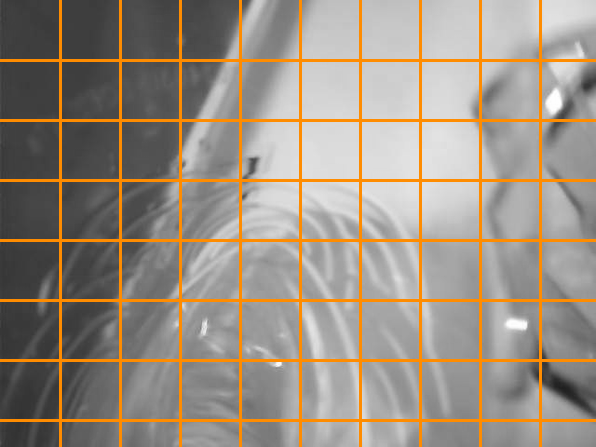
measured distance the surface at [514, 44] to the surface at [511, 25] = 1.5 cm
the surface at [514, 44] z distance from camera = 23.2 cm
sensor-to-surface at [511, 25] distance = 23.9 cm
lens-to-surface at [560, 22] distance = 21.6 cm
